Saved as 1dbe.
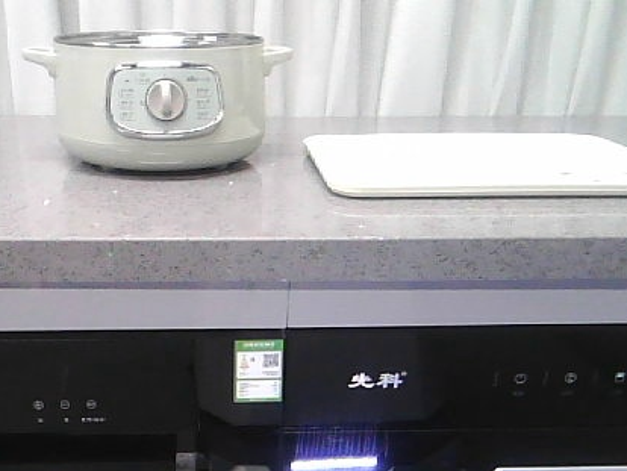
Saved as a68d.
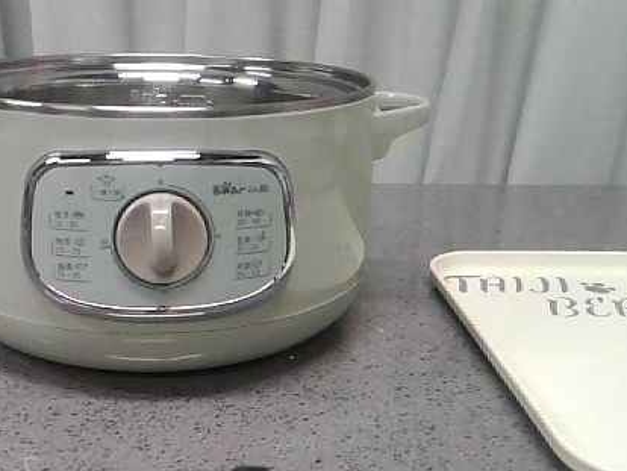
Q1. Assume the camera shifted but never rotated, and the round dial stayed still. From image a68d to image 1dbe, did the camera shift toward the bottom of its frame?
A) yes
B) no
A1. A)

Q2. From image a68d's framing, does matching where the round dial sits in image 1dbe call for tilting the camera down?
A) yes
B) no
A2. A)

